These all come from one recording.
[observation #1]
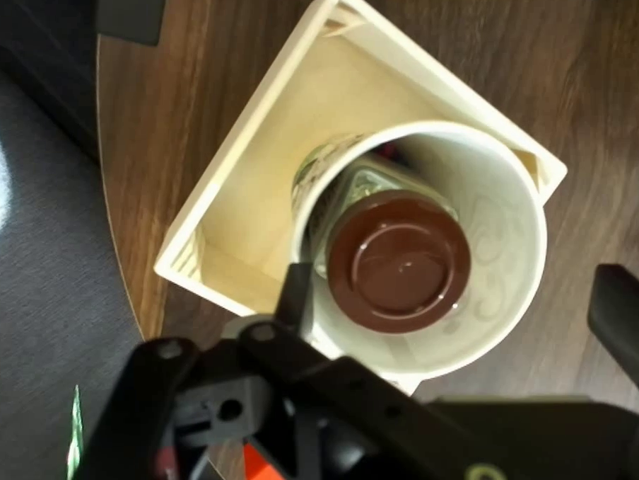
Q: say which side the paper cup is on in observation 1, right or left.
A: right
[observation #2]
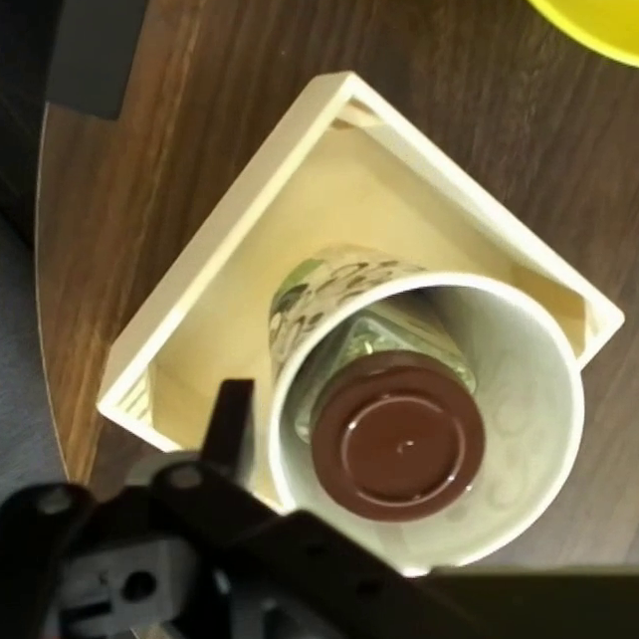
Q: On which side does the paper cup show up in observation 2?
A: right
